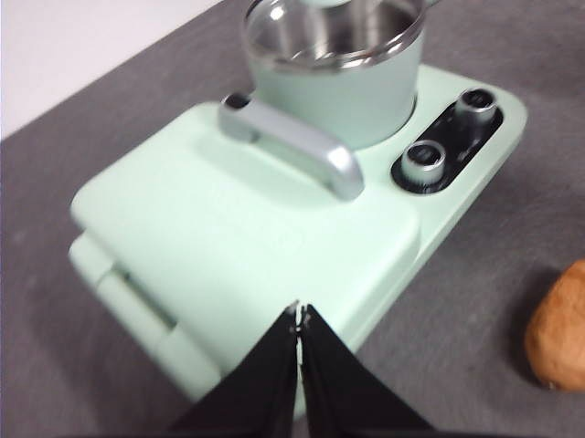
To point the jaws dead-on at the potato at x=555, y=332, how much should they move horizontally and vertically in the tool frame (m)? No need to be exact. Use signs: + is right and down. [0.16, 0.09]
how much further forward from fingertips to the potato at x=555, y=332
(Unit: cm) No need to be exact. 12
